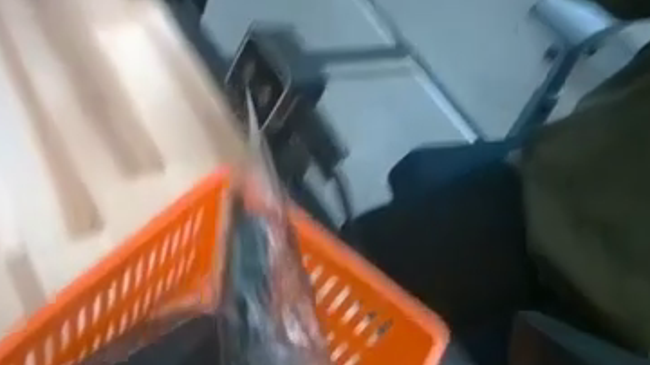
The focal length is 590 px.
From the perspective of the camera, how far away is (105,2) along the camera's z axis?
0.367 m

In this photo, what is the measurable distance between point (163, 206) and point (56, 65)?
104 mm

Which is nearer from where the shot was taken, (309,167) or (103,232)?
(103,232)

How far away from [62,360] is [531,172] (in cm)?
68.0

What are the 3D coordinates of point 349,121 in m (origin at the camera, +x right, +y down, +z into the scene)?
(0.073, -0.179, 1.787)

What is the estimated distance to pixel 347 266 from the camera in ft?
0.763

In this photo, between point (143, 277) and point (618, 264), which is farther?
point (618, 264)

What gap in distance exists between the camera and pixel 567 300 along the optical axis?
68.9 centimetres

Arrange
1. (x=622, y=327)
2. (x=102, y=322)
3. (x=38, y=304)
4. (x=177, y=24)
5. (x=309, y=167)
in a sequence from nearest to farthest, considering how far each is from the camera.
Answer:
(x=102, y=322) < (x=38, y=304) < (x=309, y=167) < (x=177, y=24) < (x=622, y=327)

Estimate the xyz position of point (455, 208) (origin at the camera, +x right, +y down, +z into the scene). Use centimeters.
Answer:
(17.6, 3.6, 79.1)

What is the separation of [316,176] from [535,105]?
0.877 m

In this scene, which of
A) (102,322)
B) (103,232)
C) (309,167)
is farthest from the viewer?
(309,167)

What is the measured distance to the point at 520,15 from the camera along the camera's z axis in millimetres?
2877

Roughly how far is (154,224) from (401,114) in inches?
69.18

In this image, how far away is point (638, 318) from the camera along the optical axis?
618 millimetres

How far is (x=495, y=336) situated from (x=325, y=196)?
0.484 metres

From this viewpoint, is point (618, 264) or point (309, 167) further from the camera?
point (618, 264)

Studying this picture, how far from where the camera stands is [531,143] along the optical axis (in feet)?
2.602

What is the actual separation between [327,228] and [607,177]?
18.58 inches

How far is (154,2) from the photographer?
38.7cm

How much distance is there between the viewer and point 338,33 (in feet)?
6.895

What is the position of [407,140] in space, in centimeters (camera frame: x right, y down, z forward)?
(25.5, -12.9, 184.2)

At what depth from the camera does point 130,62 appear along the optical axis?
1.124 ft
